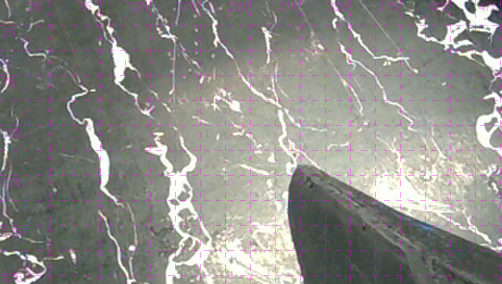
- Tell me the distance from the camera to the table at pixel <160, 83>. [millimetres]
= 411
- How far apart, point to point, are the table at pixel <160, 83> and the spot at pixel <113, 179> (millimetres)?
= 72
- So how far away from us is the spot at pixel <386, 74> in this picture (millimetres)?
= 413
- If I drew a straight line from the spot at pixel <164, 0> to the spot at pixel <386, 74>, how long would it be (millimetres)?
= 156
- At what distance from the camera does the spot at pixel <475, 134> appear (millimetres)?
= 400
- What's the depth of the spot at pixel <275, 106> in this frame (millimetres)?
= 406
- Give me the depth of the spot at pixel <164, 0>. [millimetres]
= 432
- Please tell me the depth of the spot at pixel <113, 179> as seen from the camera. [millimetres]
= 389
